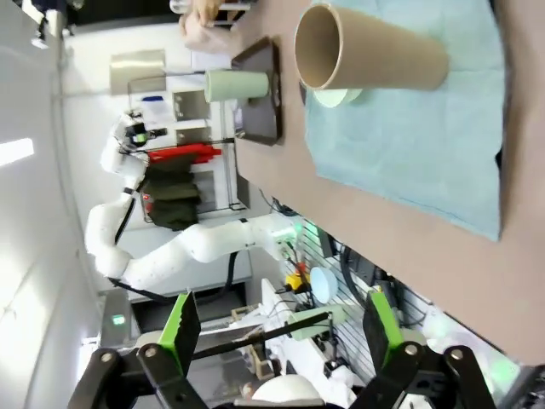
### depth of point <77, 205>
Roughly is fine. Answer in a sentence.
It's 349 cm away.

### What's the distance to point <337, 387> from the camera position? Roughly is fine. Tell me briefly.
Approximately 83 cm.

### What is the distance between the camera and point <99, 341>? Roughly is fine. Answer in a sentence.
The depth is 319 cm.

### Determine whether point <497, 75> or point <14, 164> is closer to the camera. Answer in a sentence.
That's point <497, 75>.

### Which is the closer of the two, point <31, 275> or point <41, 99>? Tell me briefly.
Point <31, 275>, I think.

### Using depth, how far is point <497, 75> from point <31, 275>? Roughly is fine. Tell me briefly.
Looks like 305 cm.

